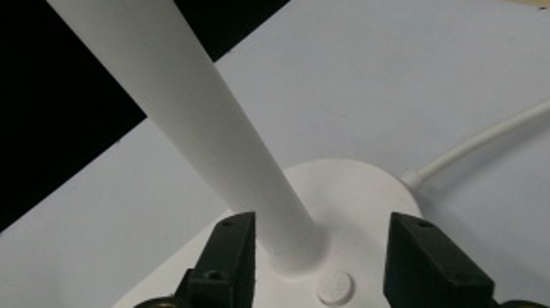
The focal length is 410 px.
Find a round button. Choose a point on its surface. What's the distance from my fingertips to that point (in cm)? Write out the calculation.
Where the fingertips would meet: at (313, 237), depth ≈ 11.2 cm
Round button: at (334, 288), depth ≈ 15.6 cm
Forward = object depth − fingertip depth = 15.6 − 11.2 = 4.4 cm
Right of the fingertips ≈ 1.2 cm
Down from the fingertips ≈ 2.2 cm
Straight-line distance = √(forward² + right² + down²) = √(4.4² + 1.2² + 2.2²) = 5.1 cm
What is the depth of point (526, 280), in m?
0.16
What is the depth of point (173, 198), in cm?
28.2
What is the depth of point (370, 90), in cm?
26.6
